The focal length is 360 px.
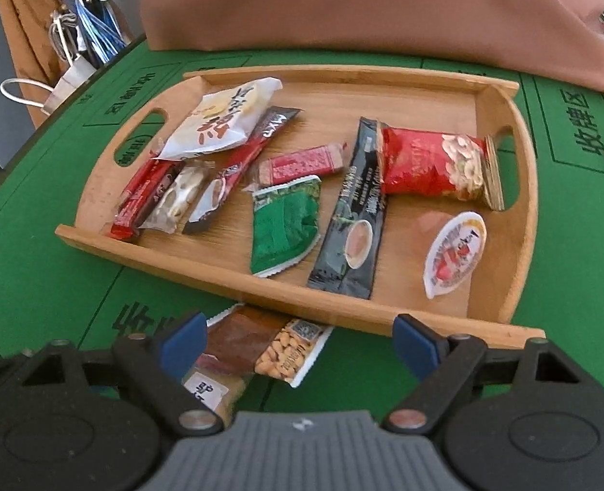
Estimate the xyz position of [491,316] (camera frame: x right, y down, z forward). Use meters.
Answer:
(0.098, 0.038, 0.167)

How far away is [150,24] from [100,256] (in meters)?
0.454

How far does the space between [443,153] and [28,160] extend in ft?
1.925

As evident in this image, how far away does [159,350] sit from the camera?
0.091 meters

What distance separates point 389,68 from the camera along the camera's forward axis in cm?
31.2

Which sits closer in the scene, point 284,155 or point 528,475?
point 528,475

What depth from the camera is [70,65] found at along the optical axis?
77.9 cm

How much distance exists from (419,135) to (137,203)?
8.67 inches

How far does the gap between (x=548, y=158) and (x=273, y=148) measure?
238 millimetres

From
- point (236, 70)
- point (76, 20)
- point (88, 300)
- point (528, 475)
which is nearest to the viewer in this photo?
point (528, 475)

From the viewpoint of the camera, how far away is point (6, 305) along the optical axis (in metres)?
0.278

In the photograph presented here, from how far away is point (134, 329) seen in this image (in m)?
0.234

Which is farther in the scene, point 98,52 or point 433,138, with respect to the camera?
point 98,52

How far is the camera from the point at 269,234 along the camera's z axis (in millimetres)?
225

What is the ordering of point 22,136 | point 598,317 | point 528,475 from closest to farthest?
point 528,475 → point 598,317 → point 22,136

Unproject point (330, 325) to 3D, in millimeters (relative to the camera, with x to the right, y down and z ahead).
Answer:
(16, 46, 201)

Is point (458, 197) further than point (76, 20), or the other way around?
point (76, 20)

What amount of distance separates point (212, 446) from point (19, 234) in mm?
437

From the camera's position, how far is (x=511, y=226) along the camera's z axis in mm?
185

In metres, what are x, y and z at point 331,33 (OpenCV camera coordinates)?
(0.036, -0.263, 0.393)

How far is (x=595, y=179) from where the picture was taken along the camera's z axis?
224mm

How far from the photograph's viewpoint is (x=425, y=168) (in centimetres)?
21.0

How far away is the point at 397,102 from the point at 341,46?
15.2 centimetres
